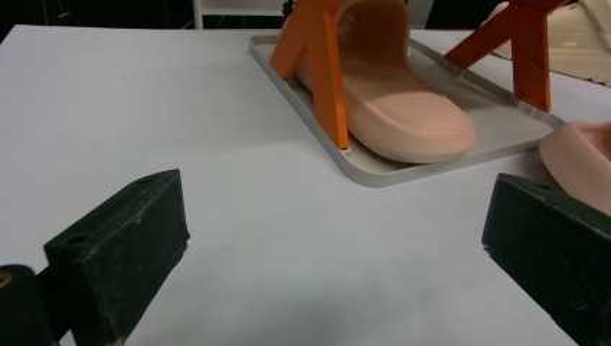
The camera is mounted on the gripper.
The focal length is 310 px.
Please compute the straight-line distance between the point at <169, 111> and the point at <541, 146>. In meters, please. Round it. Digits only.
0.29
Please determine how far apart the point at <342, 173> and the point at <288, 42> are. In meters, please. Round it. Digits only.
0.12
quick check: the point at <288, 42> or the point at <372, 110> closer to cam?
point at <372, 110>
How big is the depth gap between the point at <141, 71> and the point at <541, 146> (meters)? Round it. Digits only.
0.05
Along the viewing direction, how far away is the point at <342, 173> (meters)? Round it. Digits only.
0.21
